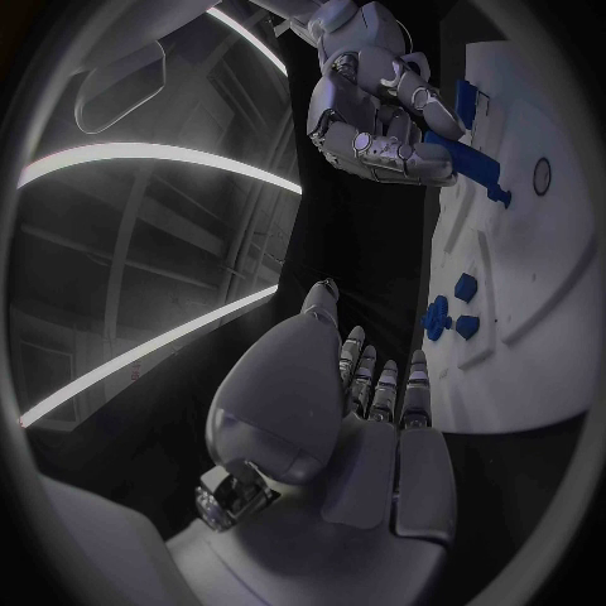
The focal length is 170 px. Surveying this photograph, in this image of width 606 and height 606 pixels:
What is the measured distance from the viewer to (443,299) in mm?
182

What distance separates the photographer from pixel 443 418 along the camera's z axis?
0.386 ft
